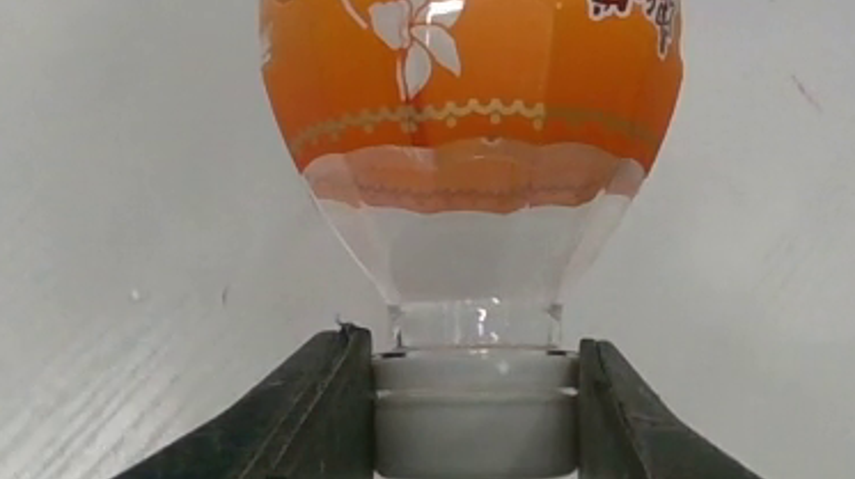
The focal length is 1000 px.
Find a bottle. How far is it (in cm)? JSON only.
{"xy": [468, 24], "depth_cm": 12.6}
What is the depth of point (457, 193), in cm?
13.2
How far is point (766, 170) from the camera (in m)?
0.338
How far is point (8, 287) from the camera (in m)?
0.261
